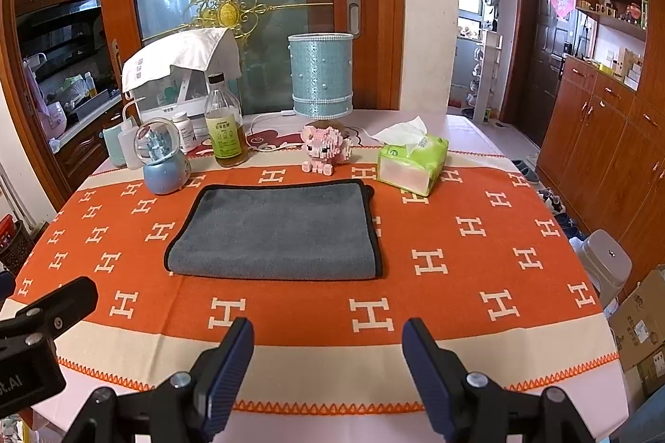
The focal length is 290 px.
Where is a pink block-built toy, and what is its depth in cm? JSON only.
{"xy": [327, 148], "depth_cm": 51.0}
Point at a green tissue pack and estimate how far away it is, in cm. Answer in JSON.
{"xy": [414, 172], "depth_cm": 46.1}
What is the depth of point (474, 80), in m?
2.544
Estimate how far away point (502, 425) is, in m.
0.059
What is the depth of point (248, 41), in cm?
66.5
